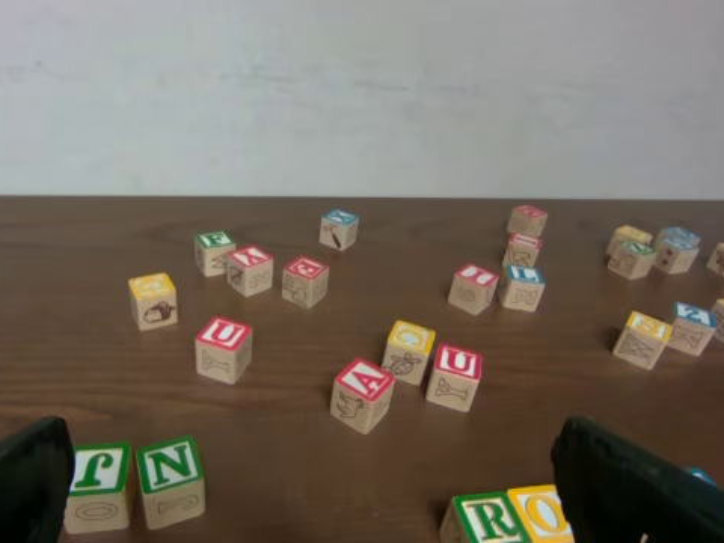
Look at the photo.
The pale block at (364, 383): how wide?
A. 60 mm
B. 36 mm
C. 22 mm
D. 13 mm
B. 36 mm
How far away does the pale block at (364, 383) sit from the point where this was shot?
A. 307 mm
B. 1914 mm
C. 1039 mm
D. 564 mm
A. 307 mm
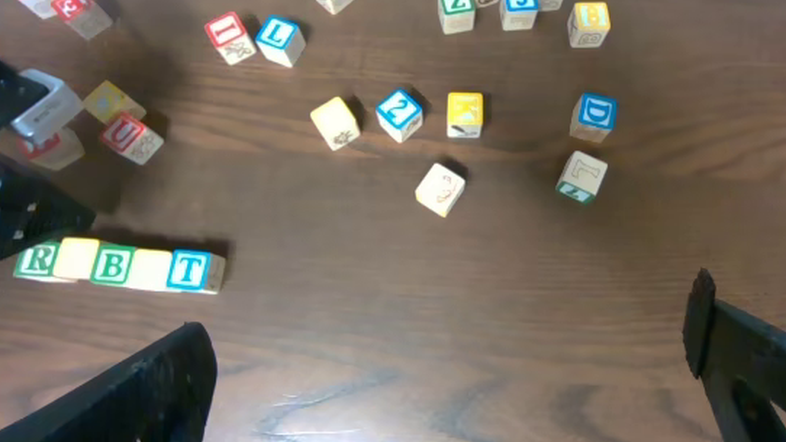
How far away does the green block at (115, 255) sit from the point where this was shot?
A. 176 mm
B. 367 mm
B. 367 mm
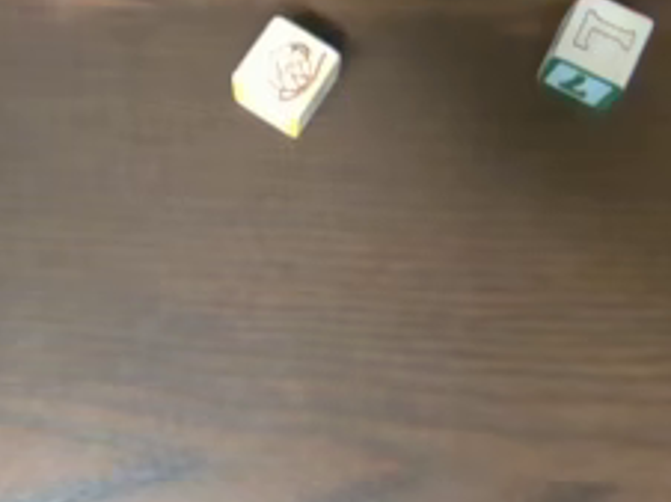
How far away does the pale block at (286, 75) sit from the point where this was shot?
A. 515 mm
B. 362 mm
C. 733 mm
B. 362 mm
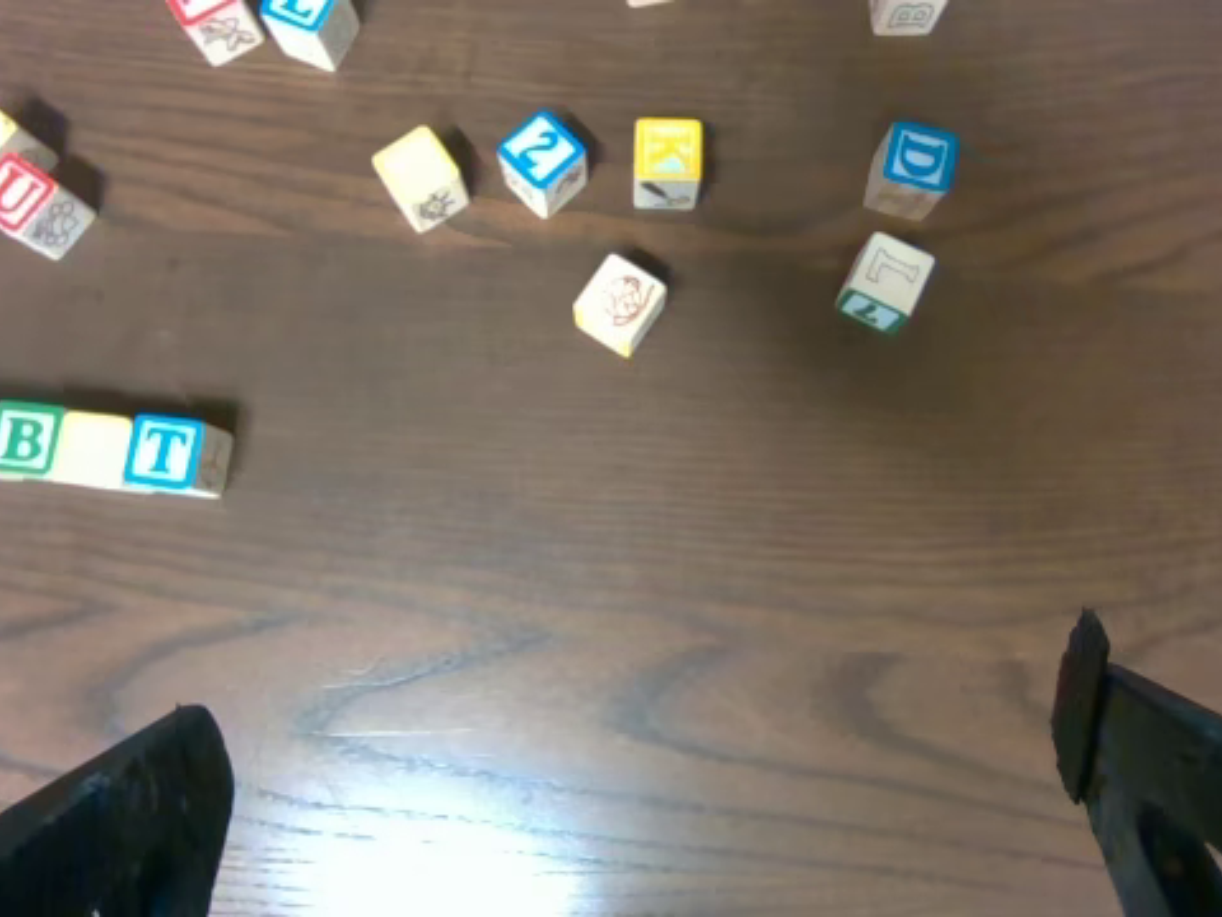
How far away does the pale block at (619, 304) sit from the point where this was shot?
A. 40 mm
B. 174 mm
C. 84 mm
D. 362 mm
D. 362 mm
